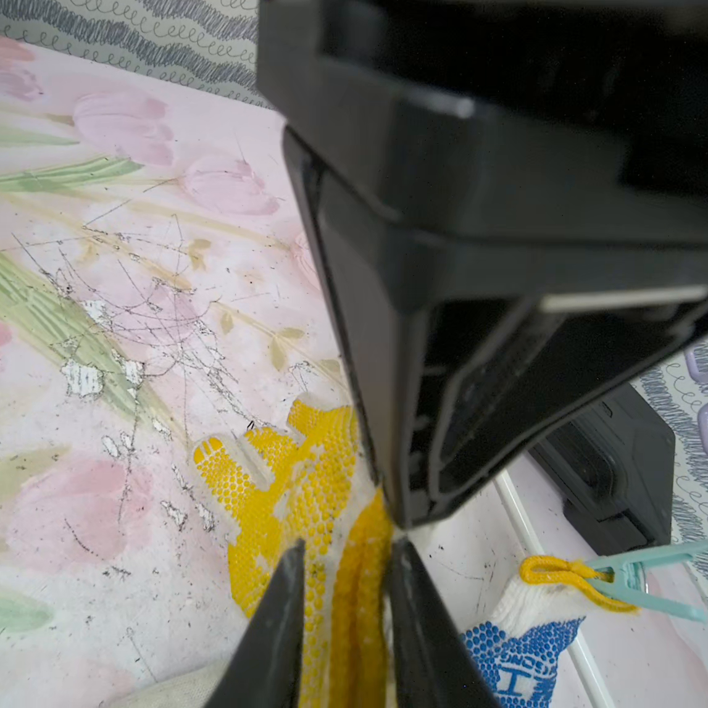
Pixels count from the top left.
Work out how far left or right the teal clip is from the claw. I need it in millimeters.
153 to the right
